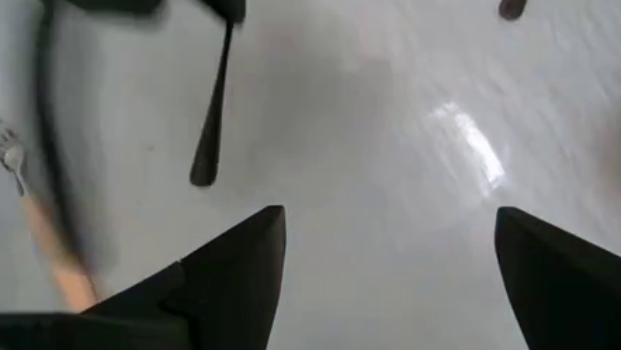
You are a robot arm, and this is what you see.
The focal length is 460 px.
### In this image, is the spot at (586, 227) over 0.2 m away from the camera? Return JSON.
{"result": true}

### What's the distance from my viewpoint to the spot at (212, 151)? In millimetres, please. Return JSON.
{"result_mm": 355}

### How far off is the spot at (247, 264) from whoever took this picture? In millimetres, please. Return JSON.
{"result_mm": 81}

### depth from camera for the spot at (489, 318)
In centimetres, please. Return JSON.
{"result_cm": 26.3}

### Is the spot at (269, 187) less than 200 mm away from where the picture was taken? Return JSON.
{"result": false}

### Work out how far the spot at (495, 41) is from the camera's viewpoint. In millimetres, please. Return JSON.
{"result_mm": 314}

